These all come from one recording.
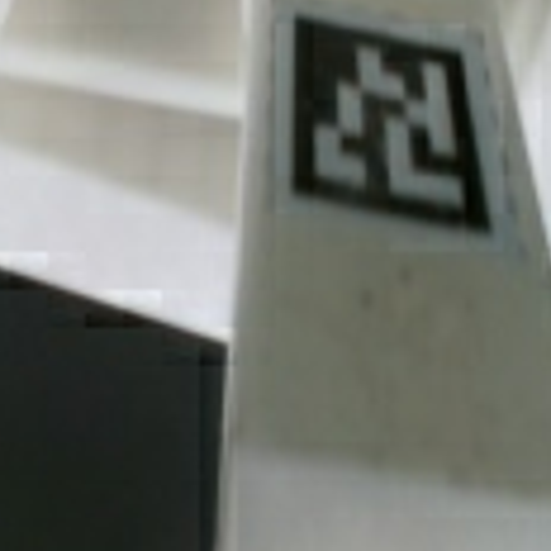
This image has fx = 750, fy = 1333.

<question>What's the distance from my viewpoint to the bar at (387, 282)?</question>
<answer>~2.7 inches.</answer>
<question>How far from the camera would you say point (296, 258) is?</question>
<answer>~2.7 inches.</answer>
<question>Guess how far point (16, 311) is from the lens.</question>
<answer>~7.9 inches.</answer>
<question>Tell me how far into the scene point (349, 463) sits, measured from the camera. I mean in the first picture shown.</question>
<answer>~2.3 inches.</answer>
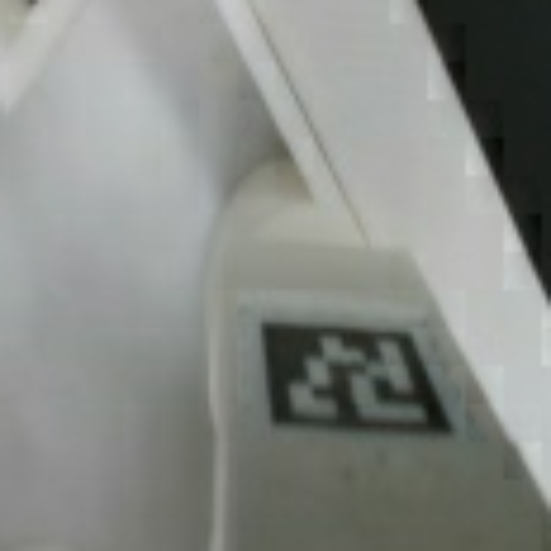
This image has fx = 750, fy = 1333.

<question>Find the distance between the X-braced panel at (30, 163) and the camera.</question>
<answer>~5.8 inches.</answer>
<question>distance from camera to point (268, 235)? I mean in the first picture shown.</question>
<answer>~2.7 inches.</answer>
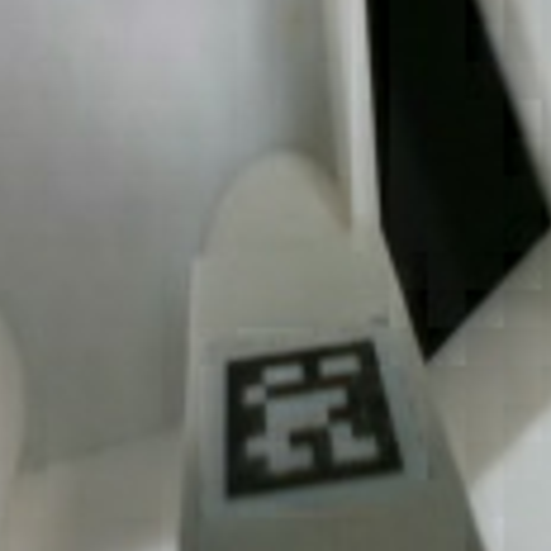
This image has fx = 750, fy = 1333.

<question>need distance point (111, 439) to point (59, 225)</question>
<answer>~1.1 inches.</answer>
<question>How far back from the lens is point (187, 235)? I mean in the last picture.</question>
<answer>~5.9 inches.</answer>
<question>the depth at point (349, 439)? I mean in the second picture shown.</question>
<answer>~3.2 inches.</answer>
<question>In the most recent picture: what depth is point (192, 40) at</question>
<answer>~5.6 inches.</answer>
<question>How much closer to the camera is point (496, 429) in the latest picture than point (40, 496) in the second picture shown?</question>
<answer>0.9 inches.</answer>
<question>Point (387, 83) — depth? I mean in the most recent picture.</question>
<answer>~5.7 inches.</answer>
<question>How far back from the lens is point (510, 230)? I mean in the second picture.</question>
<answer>~5.2 inches.</answer>
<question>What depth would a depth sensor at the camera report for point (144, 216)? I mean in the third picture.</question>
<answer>~5.8 inches.</answer>
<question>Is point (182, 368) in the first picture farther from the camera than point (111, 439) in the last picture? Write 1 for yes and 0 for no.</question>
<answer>1</answer>
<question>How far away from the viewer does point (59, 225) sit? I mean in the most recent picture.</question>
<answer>~5.8 inches.</answer>
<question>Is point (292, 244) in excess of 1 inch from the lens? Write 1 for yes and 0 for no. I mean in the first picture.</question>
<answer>1</answer>
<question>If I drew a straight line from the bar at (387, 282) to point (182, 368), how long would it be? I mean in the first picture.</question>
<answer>~5.8 inches.</answer>
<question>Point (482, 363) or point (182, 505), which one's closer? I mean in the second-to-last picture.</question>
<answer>Point (482, 363).</answer>
